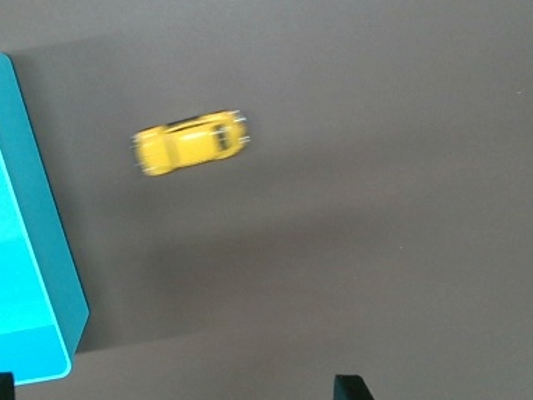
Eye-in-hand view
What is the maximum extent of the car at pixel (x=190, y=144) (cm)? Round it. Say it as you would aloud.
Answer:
Eleven centimetres.
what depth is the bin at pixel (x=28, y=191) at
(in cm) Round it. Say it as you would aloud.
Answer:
Fifty-one centimetres.
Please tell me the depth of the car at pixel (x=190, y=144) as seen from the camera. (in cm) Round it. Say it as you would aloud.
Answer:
Fifty-three centimetres.
